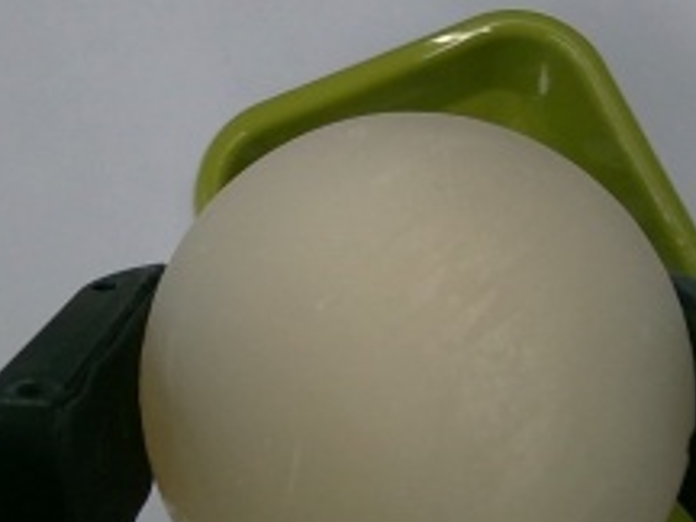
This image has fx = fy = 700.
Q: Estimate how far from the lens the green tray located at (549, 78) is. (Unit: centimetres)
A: 15.9
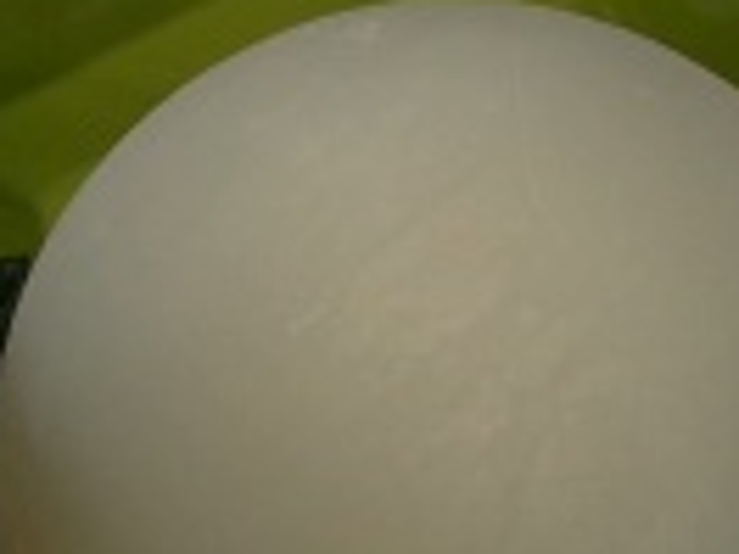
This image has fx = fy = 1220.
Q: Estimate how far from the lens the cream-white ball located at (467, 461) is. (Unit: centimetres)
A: 6.9
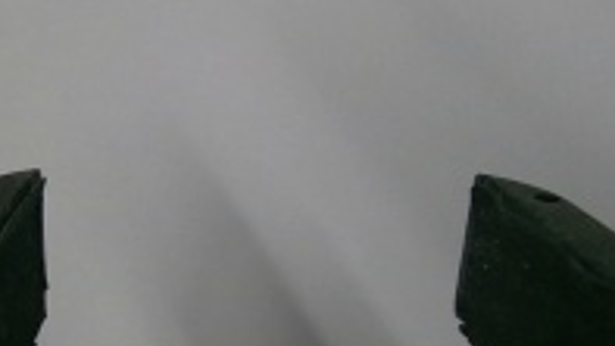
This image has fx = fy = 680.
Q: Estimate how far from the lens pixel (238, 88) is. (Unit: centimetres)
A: 16.6
